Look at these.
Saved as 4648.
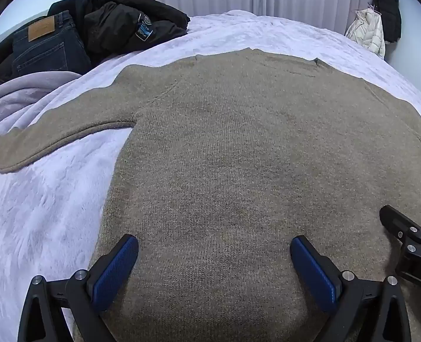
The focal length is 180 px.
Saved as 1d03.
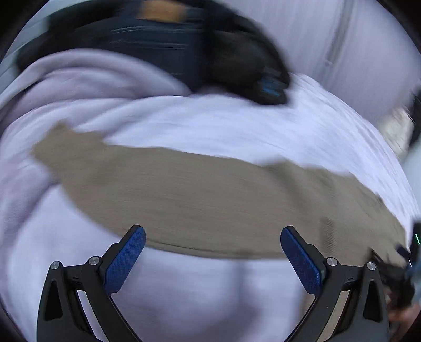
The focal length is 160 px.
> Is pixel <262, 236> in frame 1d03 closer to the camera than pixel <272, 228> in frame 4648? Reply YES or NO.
NO
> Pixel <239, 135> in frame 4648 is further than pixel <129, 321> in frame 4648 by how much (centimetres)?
8.0 centimetres
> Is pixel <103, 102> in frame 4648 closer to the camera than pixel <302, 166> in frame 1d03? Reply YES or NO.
YES
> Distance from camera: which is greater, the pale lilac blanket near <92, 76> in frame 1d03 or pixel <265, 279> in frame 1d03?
the pale lilac blanket near <92, 76> in frame 1d03
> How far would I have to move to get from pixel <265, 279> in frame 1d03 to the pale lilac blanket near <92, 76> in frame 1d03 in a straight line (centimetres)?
40.9 centimetres
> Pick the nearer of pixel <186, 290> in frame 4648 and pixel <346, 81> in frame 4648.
pixel <186, 290> in frame 4648
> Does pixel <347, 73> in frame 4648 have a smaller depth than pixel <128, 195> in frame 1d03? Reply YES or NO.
NO
